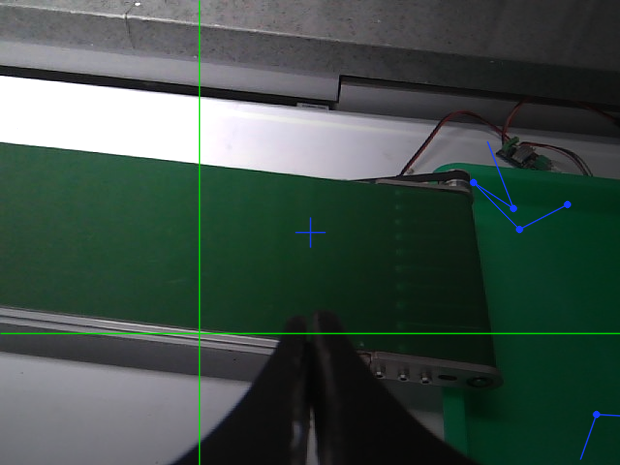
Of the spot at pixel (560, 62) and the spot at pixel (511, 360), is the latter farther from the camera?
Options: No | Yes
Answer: No
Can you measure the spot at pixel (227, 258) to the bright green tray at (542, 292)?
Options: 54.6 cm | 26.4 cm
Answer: 26.4 cm
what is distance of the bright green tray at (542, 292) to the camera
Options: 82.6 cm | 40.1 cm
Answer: 40.1 cm
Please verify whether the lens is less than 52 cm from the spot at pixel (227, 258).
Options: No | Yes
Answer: Yes
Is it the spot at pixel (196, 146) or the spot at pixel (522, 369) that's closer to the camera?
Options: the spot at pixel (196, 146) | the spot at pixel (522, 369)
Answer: the spot at pixel (522, 369)
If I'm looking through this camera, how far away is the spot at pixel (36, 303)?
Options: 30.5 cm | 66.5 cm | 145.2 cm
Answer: 30.5 cm
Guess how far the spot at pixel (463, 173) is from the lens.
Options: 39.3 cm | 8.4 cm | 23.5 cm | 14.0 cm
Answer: 39.3 cm
